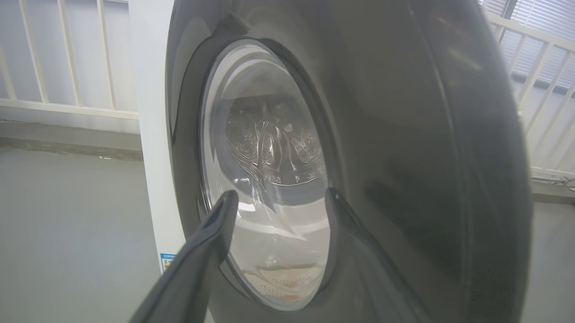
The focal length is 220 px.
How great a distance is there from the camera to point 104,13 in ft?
2.99

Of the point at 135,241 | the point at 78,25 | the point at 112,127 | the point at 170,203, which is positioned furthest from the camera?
the point at 112,127

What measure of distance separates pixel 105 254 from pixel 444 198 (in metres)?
0.90

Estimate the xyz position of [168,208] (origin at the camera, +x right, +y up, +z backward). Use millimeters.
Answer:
(-263, -118, -494)

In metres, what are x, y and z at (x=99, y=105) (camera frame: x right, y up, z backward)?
(-0.933, 0.250, -1.084)

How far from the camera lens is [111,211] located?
825mm

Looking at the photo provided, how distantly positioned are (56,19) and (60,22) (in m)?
0.02

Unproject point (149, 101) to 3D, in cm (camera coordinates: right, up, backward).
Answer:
(-24.2, 9.5, -39.0)

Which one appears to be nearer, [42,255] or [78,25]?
[42,255]

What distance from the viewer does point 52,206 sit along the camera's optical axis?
0.80m

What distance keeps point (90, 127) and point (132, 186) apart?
0.51 metres

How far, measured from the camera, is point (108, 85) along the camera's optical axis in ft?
3.43

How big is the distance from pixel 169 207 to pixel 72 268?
0.43 m

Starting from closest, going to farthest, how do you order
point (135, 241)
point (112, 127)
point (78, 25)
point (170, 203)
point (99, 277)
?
1. point (170, 203)
2. point (99, 277)
3. point (135, 241)
4. point (78, 25)
5. point (112, 127)

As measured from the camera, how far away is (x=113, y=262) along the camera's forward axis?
0.65 m

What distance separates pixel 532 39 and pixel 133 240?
6.408 ft

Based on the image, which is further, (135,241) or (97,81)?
(97,81)

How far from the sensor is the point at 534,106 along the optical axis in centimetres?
120.1

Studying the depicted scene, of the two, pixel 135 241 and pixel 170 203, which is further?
pixel 135 241

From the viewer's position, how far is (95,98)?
1.07 meters

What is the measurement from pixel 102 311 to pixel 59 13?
1.18m

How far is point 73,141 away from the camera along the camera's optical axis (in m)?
1.07

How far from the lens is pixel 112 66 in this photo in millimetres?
1011
